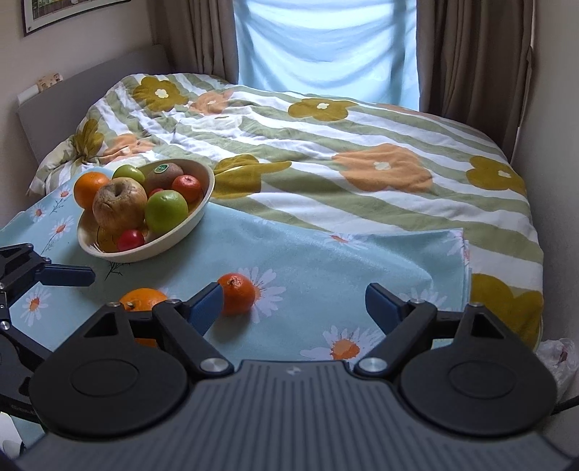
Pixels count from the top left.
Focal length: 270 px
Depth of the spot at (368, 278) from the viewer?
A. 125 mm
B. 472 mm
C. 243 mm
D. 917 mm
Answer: C.
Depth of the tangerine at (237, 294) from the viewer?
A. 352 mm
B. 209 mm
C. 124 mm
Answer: B.
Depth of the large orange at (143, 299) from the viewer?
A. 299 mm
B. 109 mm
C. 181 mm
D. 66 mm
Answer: C.
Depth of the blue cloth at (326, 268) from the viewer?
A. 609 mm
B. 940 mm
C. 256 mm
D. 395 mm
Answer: C.
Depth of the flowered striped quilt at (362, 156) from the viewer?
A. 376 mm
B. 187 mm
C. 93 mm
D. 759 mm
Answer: D.
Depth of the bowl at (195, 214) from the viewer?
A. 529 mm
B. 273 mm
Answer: B.
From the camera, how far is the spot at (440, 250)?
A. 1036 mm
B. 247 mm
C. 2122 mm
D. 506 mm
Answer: B.
